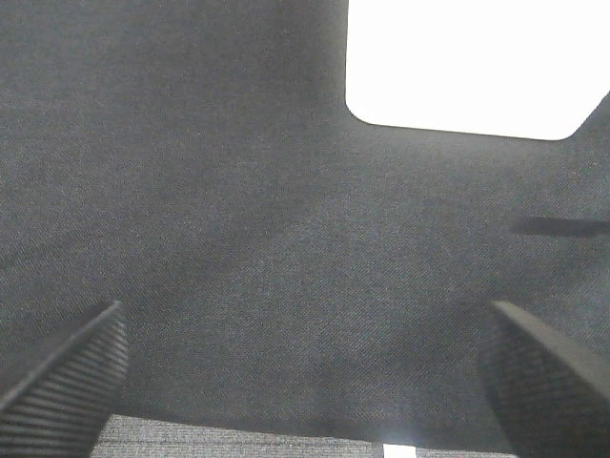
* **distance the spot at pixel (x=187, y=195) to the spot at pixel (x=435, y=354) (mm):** 230
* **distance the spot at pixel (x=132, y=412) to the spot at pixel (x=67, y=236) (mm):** 152
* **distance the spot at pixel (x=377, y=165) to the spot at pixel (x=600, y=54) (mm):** 178
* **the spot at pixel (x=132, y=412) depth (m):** 0.307
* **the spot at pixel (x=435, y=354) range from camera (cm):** 32.5
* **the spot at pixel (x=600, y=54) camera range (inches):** 13.3
